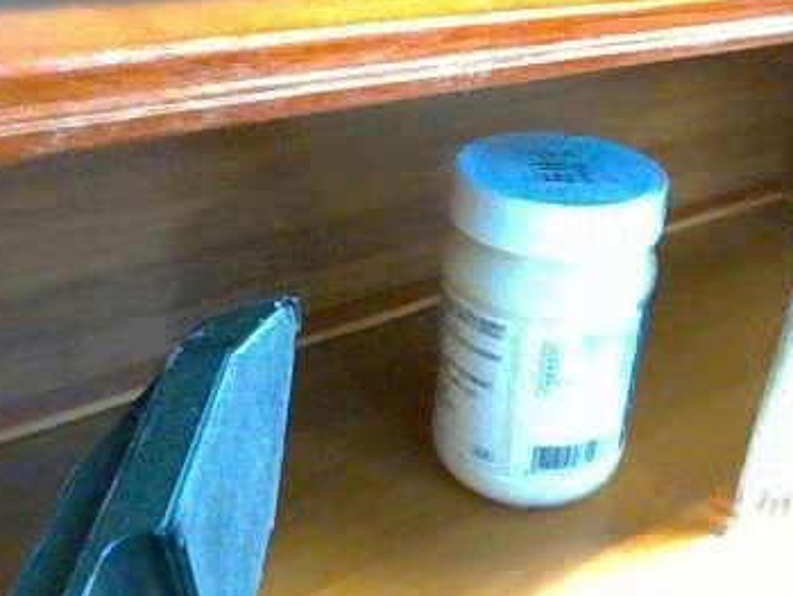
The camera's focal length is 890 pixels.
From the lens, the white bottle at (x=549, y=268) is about 265 millimeters away.
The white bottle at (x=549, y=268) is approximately 64 millimeters in width.
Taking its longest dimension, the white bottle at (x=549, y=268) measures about 123 millimeters.
